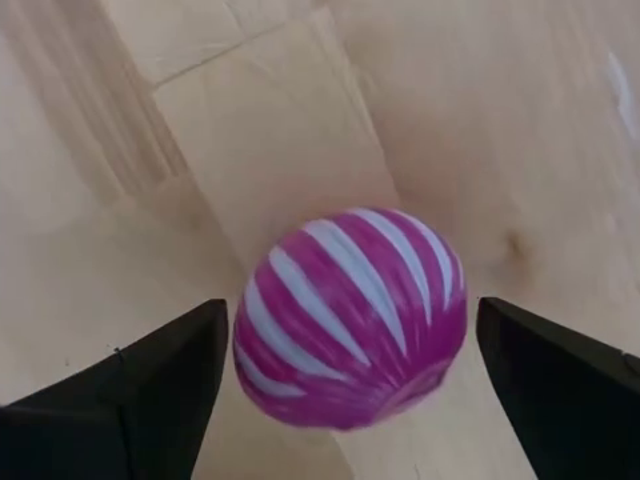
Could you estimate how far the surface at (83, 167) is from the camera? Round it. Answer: 11 cm.
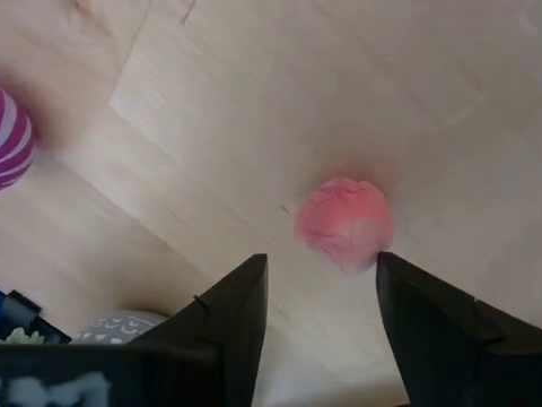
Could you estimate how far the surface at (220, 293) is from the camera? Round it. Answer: 8 cm.
